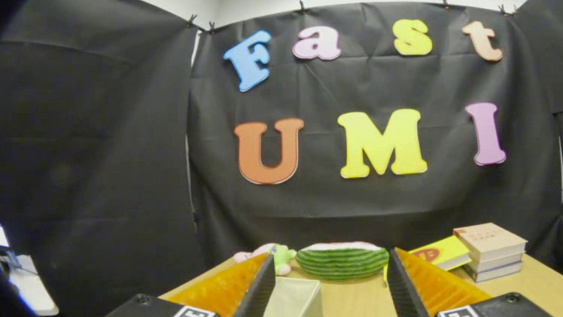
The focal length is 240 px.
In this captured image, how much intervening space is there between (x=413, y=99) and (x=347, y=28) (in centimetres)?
50.0

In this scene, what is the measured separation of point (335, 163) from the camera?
3.115 feet

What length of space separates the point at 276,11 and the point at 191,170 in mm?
1073

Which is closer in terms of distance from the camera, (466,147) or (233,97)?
(466,147)

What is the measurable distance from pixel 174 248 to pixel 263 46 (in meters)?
1.163

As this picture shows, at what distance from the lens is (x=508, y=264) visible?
384mm

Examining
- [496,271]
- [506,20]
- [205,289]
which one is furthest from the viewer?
[506,20]

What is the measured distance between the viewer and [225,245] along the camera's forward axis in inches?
42.40

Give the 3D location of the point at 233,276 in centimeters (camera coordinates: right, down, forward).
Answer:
(-3.0, 7.4, 11.9)

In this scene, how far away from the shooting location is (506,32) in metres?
0.592

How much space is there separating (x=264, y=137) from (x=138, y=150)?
0.560 m

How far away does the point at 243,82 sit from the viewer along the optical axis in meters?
1.097

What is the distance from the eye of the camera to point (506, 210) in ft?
2.198

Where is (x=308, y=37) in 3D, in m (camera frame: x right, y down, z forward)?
(0.101, -0.655, 1.008)

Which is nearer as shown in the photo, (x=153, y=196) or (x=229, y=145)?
(x=153, y=196)

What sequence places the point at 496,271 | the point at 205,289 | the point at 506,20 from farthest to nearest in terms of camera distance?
the point at 506,20, the point at 496,271, the point at 205,289

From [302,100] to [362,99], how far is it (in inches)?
10.00

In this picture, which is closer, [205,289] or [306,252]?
[205,289]

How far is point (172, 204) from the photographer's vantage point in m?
1.003

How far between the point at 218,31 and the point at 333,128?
94.5 cm

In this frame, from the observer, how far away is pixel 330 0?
1018 millimetres

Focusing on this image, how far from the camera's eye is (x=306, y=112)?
100.1cm

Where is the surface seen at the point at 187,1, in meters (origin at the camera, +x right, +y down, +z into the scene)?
(-0.681, -1.126, 1.133)
